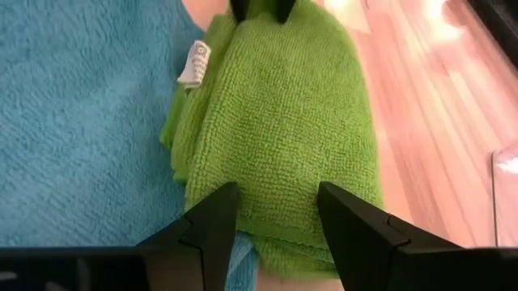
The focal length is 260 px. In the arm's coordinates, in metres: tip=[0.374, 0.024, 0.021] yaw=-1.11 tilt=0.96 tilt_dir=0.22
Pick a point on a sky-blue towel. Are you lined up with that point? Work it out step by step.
Sky-blue towel: at (81, 121)
Going straight down, the gripper lands at: (281, 192)
Offset right in the image ≈ -0.083 m
Offset up in the image ≈ 0.023 m
Image right, in the arm's axes = (cos(yaw), sin(yaw)) = (cos(-1.11), sin(-1.11)) = (0.445, -0.896)
Image up, in the arm's axes = (-sin(yaw), cos(yaw)) = (0.896, 0.445)
Move = offset right * image right + offset up * image up = -0.083 * (0.445, -0.896) + 0.023 * (0.896, 0.445) = (-0.016, 0.085) m
New position = tip + move = (0.374, 0.024) + (-0.016, 0.085) = (0.358, 0.109) m
Length of the move = sqrt((-0.016)^2 + 0.085^2) = 0.086 m
Lined up (within 0.02 m)? 0.086 >= 0.02, so no
